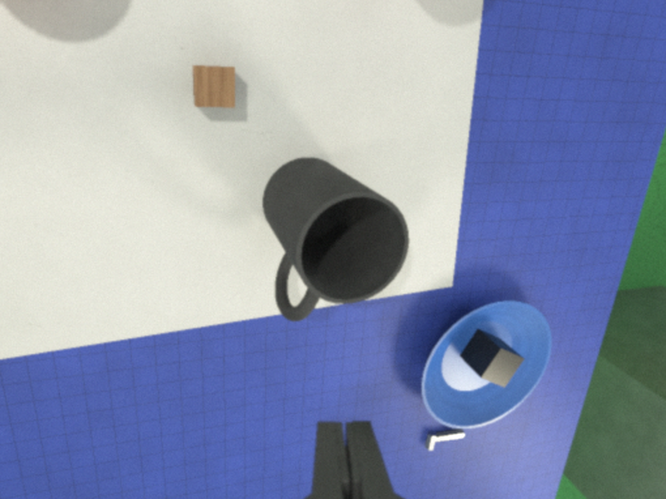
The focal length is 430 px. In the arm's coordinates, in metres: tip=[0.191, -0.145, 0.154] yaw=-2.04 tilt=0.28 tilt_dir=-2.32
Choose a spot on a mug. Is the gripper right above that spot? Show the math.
Mug: pixel (336, 241)
Spot straight below the gripper: (235, 203)
Offset right in the image ≈ 0.074 m
Offset up in the image ≈ -0.031 m
Image right, in the arm's axes = (cos(yaw), sin(yaw)) = (cos(-2.04), sin(-2.04)) = (-0.452, -0.892)
Image up, in the arm's axes = (-sin(yaw), cos(yaw)) = (0.892, -0.452)
Move = offset right · image right + offset up · image up = 0.074 · (-0.452, -0.892) + (-0.031) · (0.892, -0.452) = (-0.061, -0.052) m
Goal = tip + move = (0.191, -0.145) + (-0.061, -0.052) = (0.130, -0.197) m
Distance to move = √((-0.061)² + (-0.052)²) = 0.080 m
Lined up (within 0.02 m)? 0.080 ≥ 0.02, so no
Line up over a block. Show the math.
Block: pixel (213, 86)
Spot straight below the gripper: (235, 203)
Offset right in the image ≈ -0.011 m
Offset up in the image ≈ 0.088 m
Image right, in the arm's axes = (cos(yaw), sin(yaw)) = (cos(-2.04), sin(-2.04)) = (-0.452, -0.892)
Image up, in the arm's axes = (-sin(yaw), cos(yaw)) = (0.892, -0.452)
Move = offset right · image right + offset up · image up = -0.011 · (-0.452, -0.892) + 0.088 · (0.892, -0.452) = (0.083, -0.030) m
Goal = tip + move = (0.191, -0.145) + (0.083, -0.030) = (0.274, -0.175) m
Distance to move = √(0.083² + (-0.030)²) = 0.088 m
Already lined up (within 0.02 m)? 0.088 ≥ 0.02, so no
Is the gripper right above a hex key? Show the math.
Hex key: pixel (442, 436)
Spot straight below the gripper: (235, 203)
Offset right in the image ≈ 0.206 m
Offset up in the image ≈ -0.286 m
Image right, in the arm's axes = (cos(yaw), sin(yaw)) = (cos(-2.04), sin(-2.04)) = (-0.452, -0.892)
Image up, in the arm's axes = (-sin(yaw), cos(yaw)) = (0.892, -0.452)
Move = offset right · image right + offset up · image up = 0.206 · (-0.452, -0.892) + (-0.286) · (0.892, -0.452) = (-0.348, -0.054) m
Goal = tip + move = (0.191, -0.145) + (-0.348, -0.054) = (-0.157, -0.199) m
Distance to move = √((-0.348)² + (-0.054)²) = 0.352 m
Lined up (within 0.02 m)? 0.352 ≥ 0.02, so no
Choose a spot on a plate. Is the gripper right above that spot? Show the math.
Plate: pixel (472, 393)
Spot straight below the gripper: (235, 203)
Offset right in the image ≈ 0.239 m
Offset up in the image ≈ -0.239 m
Image right, in the arm's axes = (cos(yaw), sin(yaw)) = (cos(-2.04), sin(-2.04)) = (-0.452, -0.892)
Image up, in the arm's axes = (-sin(yaw), cos(yaw)) = (0.892, -0.452)
Move = offset right · image right + offset up · image up = 0.239 · (-0.452, -0.892) + (-0.239) · (0.892, -0.452) = (-0.321, -0.105) m
Goal = tip + move = (0.191, -0.145) + (-0.321, -0.105) = (-0.130, -0.250) m
Distance to move = √((-0.321)² + (-0.105)²) = 0.338 m
Lined up (within 0.02 m)? 0.338 ≥ 0.02, so no
